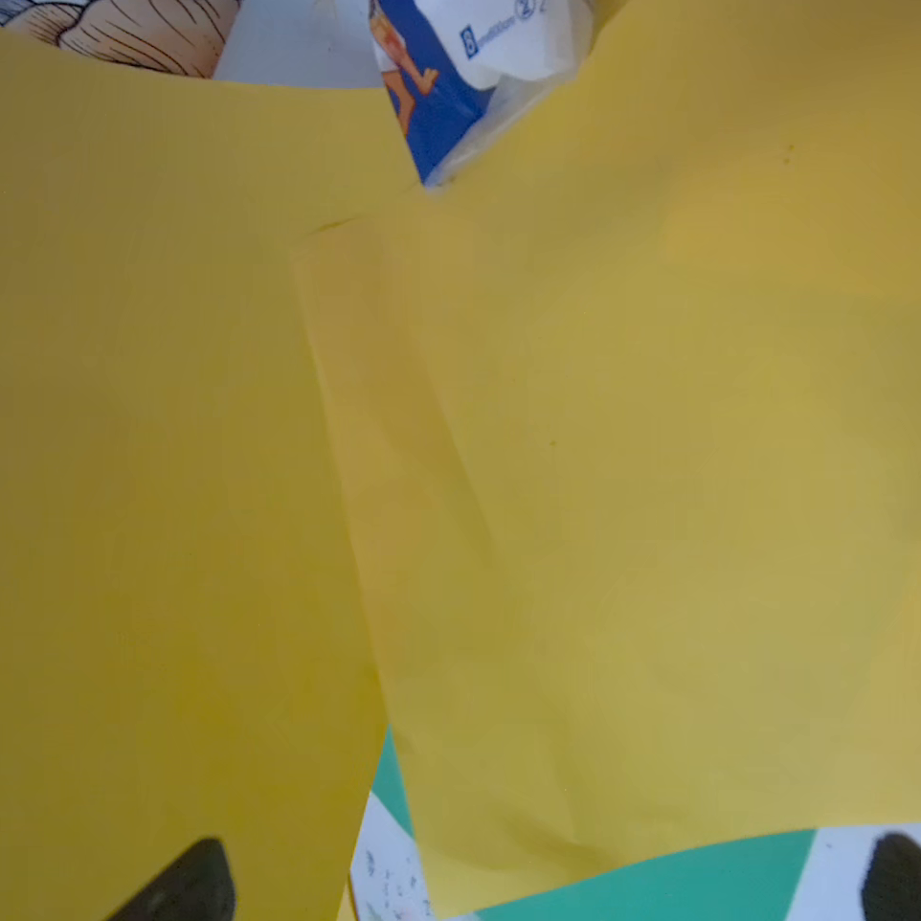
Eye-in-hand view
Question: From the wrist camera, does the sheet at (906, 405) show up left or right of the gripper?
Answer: right

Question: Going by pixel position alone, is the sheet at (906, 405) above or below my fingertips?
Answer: above

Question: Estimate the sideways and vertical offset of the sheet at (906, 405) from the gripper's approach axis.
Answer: 0.075 m to the right, then 0.043 m up

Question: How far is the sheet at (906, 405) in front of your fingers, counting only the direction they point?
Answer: 0.069 m

